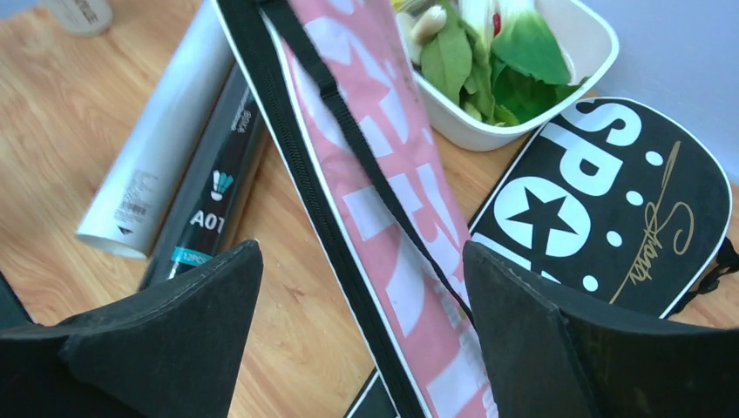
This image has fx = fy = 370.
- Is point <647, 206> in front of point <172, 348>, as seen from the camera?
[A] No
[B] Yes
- [A]
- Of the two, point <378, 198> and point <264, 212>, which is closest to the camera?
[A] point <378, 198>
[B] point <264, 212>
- [A]
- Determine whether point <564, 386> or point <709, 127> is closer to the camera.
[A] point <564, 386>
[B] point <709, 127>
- [A]
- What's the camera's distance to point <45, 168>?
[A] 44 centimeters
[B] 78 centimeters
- [A]
